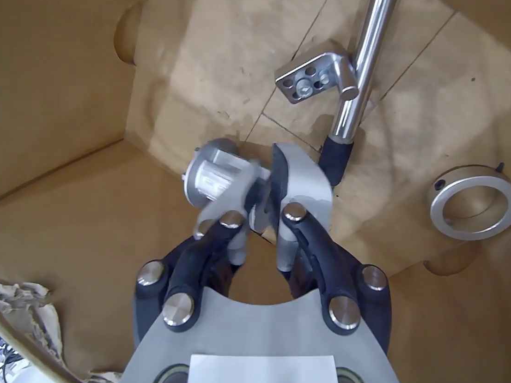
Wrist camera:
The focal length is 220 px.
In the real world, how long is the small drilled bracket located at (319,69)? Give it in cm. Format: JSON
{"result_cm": 4.3}
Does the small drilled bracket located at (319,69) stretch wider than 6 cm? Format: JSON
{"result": false}
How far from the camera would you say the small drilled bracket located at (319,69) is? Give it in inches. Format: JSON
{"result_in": 4.9}
